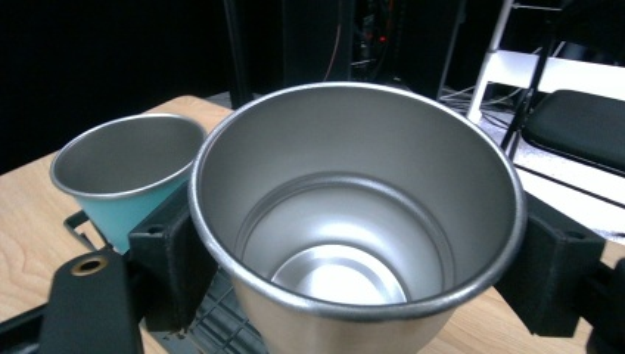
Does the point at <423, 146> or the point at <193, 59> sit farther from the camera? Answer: point at <193, 59>
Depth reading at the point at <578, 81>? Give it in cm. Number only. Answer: 133.3
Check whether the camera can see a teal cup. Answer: yes
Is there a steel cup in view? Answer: yes
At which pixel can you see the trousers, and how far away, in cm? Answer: not visible
